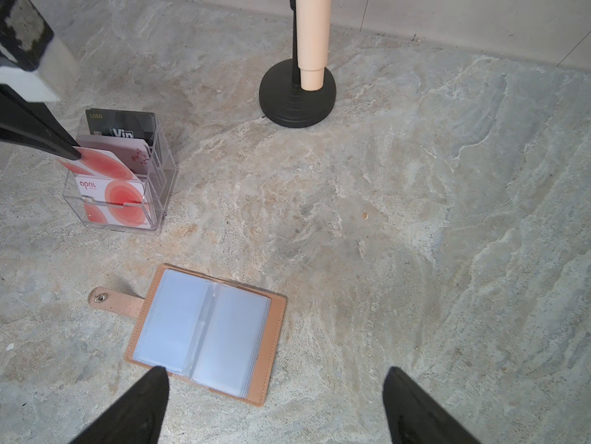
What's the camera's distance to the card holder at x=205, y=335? 26.5 cm
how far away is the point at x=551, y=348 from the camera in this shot 28.1 cm
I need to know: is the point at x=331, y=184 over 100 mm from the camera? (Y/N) Y
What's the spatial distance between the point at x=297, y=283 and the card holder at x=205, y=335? 11.7 cm
